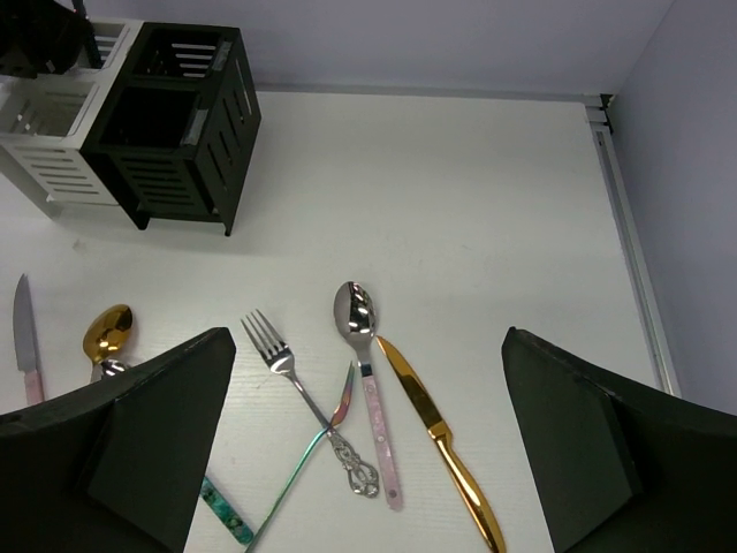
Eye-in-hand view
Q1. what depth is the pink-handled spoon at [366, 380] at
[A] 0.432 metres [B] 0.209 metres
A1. [A] 0.432 metres

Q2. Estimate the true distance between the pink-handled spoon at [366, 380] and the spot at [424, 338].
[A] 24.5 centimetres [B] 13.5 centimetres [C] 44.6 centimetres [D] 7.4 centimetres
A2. [D] 7.4 centimetres

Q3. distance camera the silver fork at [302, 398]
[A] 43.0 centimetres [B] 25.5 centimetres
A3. [A] 43.0 centimetres

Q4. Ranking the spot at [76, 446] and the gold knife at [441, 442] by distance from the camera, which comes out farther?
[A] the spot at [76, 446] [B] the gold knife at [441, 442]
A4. [B] the gold knife at [441, 442]

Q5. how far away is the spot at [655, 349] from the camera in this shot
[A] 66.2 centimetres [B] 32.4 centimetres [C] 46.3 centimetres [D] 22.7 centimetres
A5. [C] 46.3 centimetres

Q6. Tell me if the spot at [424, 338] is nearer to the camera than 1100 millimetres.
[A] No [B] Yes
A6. [B] Yes

